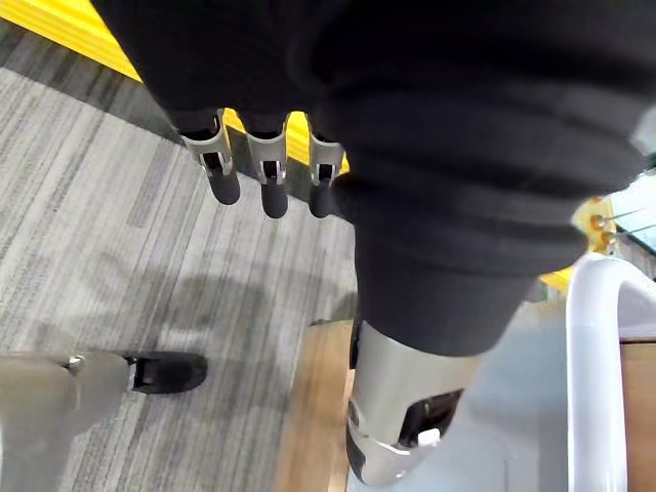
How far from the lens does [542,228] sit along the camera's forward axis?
63mm

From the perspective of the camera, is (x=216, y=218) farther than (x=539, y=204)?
Yes

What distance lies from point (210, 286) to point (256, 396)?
0.224 meters

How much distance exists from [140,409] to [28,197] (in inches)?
15.46

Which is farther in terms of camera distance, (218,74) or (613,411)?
(613,411)

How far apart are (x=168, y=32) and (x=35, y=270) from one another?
2.021ft

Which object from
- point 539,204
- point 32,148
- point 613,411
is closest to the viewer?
point 539,204

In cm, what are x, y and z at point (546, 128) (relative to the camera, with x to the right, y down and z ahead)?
(3.5, -2.1, 5.2)

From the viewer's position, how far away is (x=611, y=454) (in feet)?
0.573

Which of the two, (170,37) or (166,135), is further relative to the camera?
(166,135)

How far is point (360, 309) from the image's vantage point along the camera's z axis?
0.306ft

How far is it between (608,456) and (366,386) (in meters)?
0.180

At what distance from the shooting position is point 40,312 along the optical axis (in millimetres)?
482

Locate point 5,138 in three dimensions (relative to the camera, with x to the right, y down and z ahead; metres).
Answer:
(-0.546, -0.194, 0.506)

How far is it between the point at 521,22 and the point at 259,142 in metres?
0.125

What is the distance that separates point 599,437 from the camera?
0.183m

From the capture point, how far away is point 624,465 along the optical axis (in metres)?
0.173

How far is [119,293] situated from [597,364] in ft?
2.063

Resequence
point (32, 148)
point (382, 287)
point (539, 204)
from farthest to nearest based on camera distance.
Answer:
point (32, 148) → point (382, 287) → point (539, 204)

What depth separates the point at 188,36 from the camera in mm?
66

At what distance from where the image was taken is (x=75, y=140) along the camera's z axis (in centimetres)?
55.0

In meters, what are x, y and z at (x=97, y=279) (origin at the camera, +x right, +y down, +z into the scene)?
(-0.398, 0.040, 0.522)

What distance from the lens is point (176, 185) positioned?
0.607 metres
